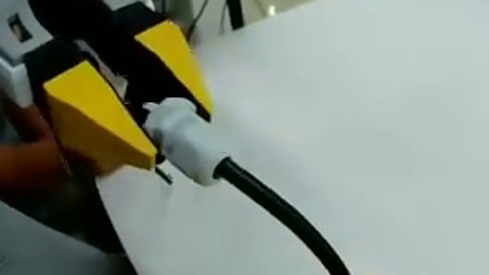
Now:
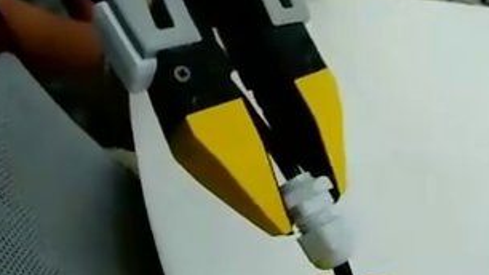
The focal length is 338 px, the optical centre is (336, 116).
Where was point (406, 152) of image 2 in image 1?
[376, 129]
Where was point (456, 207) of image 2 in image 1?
[448, 158]
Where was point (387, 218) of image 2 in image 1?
[379, 198]
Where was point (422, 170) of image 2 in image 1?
[398, 139]
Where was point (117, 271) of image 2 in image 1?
out of view
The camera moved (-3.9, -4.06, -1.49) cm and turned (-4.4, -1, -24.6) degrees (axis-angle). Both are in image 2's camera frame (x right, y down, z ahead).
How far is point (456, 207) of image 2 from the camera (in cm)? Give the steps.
Same point in image 1: (448, 158)
Lens distortion: too large to triangulate
Depth by eye ≈ 38.3 cm
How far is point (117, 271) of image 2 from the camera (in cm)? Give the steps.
Same point in image 1: out of view, so can't triangulate
Depth by eye ≈ 22.1 cm
